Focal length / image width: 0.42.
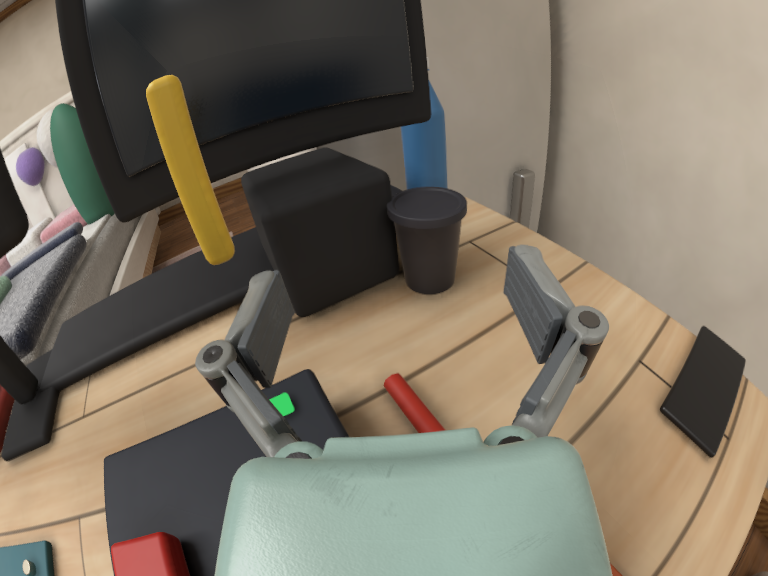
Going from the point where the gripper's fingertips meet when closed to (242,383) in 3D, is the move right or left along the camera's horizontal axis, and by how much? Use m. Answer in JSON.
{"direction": "left", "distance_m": 0.047}

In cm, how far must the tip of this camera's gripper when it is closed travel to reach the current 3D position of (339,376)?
14.5

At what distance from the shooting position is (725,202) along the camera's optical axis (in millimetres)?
425

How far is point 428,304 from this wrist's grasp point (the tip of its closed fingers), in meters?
0.18

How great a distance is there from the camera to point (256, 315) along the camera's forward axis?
0.11 meters

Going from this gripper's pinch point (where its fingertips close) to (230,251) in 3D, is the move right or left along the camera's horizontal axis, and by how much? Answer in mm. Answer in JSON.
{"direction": "left", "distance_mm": 76}

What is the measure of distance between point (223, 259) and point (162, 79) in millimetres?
85

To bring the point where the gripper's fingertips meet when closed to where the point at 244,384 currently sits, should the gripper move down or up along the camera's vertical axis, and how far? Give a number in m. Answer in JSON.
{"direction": "down", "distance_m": 0.032}

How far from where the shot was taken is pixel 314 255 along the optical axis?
10.78 inches

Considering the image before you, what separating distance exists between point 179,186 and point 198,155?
0.01 metres

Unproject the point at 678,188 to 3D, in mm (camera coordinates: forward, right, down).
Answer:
(536, 736, -249)

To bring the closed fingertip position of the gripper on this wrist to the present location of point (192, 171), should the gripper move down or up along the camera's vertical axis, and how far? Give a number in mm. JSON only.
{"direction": "up", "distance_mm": 44}

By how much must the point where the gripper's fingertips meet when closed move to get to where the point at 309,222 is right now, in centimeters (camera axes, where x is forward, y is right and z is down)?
(11.9, -6.6, -5.0)

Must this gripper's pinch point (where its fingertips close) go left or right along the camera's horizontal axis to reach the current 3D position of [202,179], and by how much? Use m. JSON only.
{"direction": "left", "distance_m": 0.080}

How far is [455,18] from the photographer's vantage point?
0.46 m

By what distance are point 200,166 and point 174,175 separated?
1.2cm

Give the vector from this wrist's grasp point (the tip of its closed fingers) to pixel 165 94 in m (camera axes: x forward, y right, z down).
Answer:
(-0.050, -0.088, -0.070)

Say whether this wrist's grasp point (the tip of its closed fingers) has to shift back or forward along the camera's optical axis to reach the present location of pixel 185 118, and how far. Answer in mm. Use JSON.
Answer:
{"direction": "back", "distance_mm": 39}

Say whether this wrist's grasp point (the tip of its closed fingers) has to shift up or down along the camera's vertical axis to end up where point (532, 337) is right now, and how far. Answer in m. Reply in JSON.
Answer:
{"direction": "down", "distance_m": 0.022}

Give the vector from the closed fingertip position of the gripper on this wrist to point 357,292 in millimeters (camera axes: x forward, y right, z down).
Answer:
(186, -32, 8)
